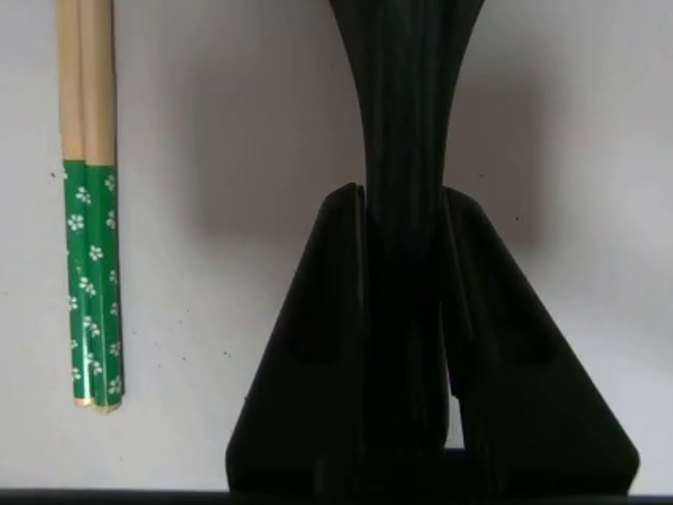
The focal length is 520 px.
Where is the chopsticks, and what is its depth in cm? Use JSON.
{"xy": [89, 172], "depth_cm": 14.1}
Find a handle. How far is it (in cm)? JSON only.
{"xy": [402, 62], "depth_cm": 9.2}
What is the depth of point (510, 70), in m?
0.14
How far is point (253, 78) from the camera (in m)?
0.14
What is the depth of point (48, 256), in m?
0.15
